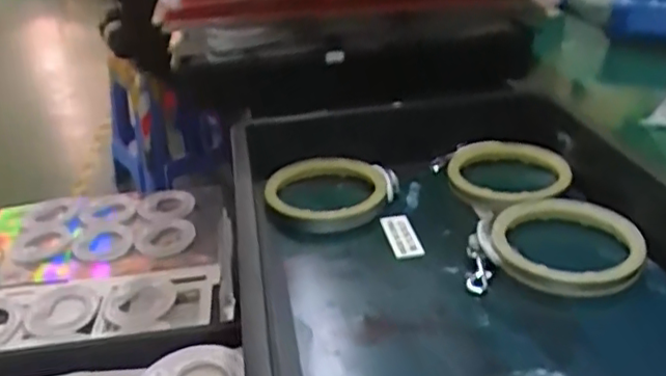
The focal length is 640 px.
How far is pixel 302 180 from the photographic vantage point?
2.275 ft

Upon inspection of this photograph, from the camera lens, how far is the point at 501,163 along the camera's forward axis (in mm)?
709

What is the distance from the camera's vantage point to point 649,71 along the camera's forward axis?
45.36 inches

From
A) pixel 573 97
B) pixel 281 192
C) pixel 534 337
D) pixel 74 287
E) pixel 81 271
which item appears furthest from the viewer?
pixel 573 97

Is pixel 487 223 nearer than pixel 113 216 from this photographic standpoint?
Yes

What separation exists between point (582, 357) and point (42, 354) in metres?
0.64

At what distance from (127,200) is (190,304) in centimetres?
50.3

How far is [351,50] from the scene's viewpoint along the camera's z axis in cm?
87.2

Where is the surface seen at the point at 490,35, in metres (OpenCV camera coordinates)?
(0.211, -0.204, 0.863)

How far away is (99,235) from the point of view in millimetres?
1410

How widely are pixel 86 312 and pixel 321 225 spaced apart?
0.72m

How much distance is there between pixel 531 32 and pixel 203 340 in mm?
618

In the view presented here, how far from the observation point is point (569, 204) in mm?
609

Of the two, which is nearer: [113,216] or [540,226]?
[540,226]

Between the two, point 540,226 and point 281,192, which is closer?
point 540,226

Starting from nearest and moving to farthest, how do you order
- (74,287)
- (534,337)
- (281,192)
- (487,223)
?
(534,337) < (487,223) < (281,192) < (74,287)

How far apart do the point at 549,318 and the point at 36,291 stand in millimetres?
995

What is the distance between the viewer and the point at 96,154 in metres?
2.27

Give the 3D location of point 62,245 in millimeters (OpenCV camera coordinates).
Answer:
(-569, 121, 1354)

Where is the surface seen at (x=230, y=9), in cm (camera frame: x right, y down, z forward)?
(-12.3, -21.5, 77.5)

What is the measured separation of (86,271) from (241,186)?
2.919 feet

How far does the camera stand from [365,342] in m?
0.48

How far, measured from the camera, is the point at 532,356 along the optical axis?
1.494ft
